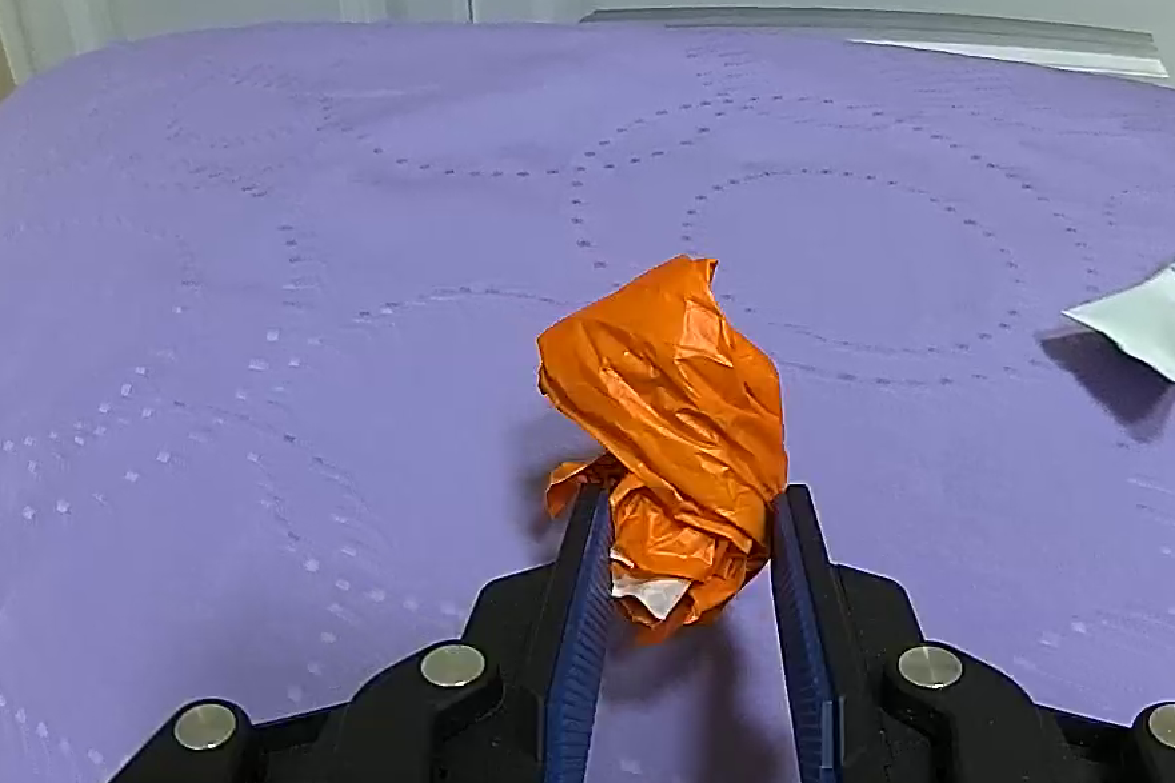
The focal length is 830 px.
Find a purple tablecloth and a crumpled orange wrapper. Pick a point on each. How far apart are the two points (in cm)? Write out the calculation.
Purple tablecloth: pixel (159, 382), depth ≈ 18.5 cm
Crumpled orange wrapper: pixel (668, 403), depth ≈ 12.7 cm
Gap in the image plane ≈ 13.9 cm
Depth gap = 18.5 − 12.7 = 5.8 cm
Distance = √(gap in the image plane² + depth gap²) = √(13.9² + 5.8²) = 15.1 cm
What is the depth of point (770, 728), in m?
0.14
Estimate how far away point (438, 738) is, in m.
0.07
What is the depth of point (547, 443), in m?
0.18
